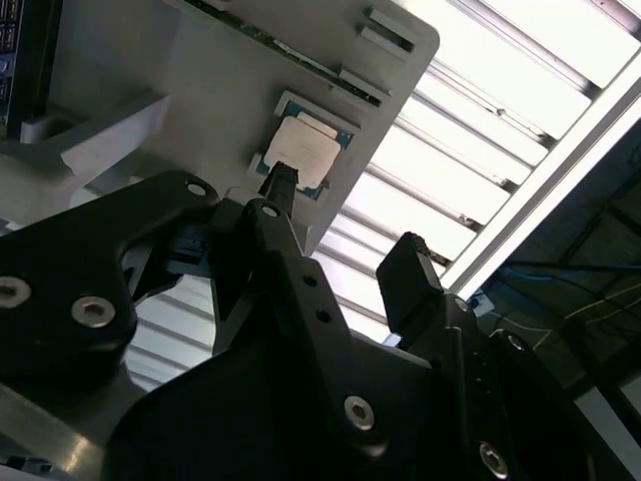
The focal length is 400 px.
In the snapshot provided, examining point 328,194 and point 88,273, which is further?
point 328,194

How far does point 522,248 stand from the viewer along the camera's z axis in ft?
4.090

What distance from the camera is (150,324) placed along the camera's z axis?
380 millimetres

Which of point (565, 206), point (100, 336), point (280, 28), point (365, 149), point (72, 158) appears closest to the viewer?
point (100, 336)

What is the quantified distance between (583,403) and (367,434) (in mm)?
1890

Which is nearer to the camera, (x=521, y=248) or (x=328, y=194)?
(x=328, y=194)

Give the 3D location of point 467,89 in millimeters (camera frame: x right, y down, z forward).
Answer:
(100, -99, 265)

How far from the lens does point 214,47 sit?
25.0cm

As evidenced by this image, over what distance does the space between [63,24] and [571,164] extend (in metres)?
0.356

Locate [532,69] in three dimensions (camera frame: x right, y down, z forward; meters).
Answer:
(0.140, -0.110, 0.258)

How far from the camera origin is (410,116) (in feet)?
0.899

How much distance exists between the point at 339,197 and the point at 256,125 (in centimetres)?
7.9

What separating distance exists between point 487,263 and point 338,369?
0.971 ft

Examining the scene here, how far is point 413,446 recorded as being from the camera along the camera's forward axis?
0.229 ft

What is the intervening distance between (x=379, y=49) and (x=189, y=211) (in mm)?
197

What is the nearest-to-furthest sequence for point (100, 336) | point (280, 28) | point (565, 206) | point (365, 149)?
1. point (100, 336)
2. point (280, 28)
3. point (365, 149)
4. point (565, 206)

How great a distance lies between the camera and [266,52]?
250 mm

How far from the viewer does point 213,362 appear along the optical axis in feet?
0.234

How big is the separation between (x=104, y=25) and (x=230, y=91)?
0.280 ft

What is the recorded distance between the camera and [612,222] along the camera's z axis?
1179 millimetres

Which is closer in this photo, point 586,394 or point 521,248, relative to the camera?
point 521,248

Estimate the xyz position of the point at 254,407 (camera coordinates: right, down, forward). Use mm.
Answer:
(-11, 28, 66)

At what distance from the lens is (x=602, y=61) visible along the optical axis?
254 millimetres
